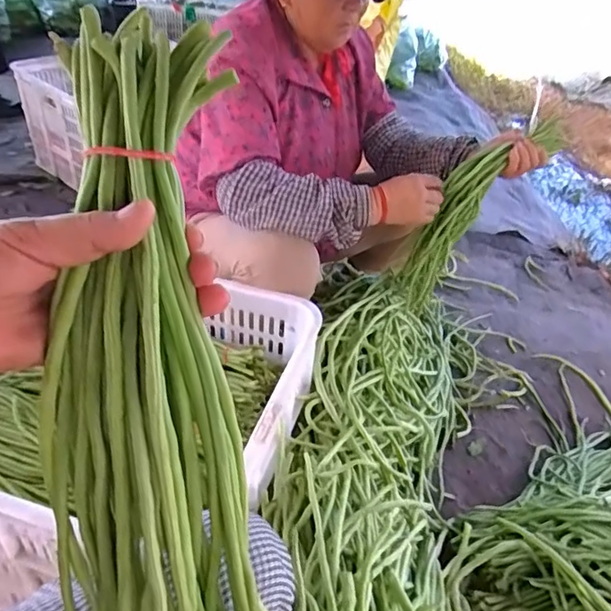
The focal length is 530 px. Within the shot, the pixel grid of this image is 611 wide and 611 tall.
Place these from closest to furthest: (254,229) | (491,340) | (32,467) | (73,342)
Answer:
(73,342)
(32,467)
(254,229)
(491,340)

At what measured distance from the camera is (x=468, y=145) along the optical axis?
945 millimetres

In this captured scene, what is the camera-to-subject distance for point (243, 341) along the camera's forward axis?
2.812ft

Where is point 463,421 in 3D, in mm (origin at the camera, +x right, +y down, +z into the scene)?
(310, 229, 1043)

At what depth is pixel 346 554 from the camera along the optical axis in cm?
57.3

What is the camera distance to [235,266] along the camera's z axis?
2.728 ft

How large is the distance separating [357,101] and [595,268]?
1.135 meters

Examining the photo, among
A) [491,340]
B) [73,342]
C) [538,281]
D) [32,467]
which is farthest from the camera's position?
[538,281]

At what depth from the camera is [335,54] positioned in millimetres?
934

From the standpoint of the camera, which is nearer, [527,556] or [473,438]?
[527,556]

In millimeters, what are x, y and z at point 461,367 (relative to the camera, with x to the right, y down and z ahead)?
(349, 137, 1185)

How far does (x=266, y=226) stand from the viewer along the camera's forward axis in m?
0.807

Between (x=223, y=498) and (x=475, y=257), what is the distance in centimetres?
152.1

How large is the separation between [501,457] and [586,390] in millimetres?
303

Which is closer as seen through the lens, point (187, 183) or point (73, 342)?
point (73, 342)

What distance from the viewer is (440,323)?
49.35 inches

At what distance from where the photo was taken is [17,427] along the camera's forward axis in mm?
693

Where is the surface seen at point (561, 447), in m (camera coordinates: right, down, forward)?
(0.489, 0.271, 1.013)

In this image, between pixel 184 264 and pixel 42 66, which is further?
pixel 42 66

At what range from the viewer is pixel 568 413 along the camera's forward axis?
109.5 centimetres

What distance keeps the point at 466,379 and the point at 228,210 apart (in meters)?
0.627

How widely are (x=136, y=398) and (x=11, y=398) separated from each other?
0.560 meters

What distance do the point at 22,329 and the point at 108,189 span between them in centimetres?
7.6
